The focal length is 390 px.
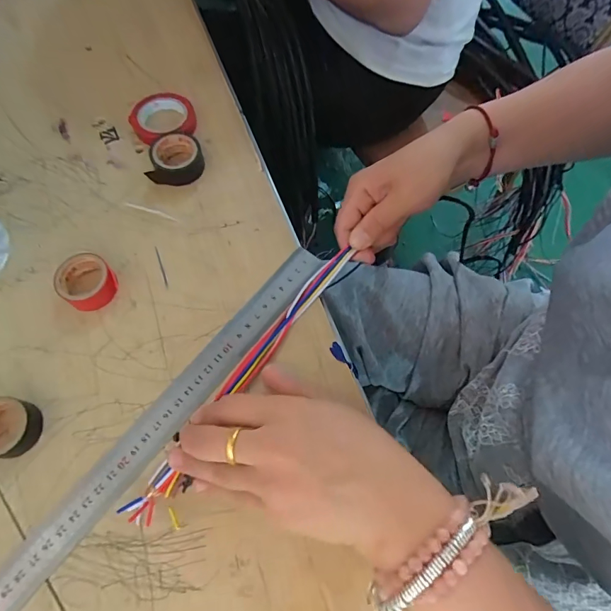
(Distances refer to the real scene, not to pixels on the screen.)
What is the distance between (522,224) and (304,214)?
536 mm

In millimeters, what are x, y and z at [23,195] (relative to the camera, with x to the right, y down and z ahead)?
(-234, -91, 322)

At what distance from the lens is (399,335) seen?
1.399 ft

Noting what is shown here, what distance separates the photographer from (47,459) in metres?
0.241

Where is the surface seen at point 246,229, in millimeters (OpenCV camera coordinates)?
(-49, -61, 319)

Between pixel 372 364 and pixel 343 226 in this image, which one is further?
pixel 372 364

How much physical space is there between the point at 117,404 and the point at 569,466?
0.271 meters

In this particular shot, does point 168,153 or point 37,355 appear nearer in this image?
point 37,355

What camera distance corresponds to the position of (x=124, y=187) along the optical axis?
0.328 meters

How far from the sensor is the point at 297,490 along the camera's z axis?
0.194 metres

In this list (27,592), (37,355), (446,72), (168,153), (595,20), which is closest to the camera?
(27,592)

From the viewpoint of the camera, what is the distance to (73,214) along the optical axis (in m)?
0.318

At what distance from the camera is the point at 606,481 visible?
191 mm

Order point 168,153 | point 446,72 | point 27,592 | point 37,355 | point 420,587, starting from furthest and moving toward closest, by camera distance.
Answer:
point 446,72 → point 168,153 → point 37,355 → point 27,592 → point 420,587

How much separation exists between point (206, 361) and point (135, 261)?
0.331 ft

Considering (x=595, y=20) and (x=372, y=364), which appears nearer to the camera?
(x=372, y=364)

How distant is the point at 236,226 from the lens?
0.320m

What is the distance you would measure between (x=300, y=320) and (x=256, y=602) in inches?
6.91

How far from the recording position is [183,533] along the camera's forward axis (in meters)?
0.230

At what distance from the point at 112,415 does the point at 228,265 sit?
0.135m

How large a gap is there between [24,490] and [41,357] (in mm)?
87

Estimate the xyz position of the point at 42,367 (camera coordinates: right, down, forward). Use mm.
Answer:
(-183, 43, 265)

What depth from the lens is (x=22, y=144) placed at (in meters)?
0.343
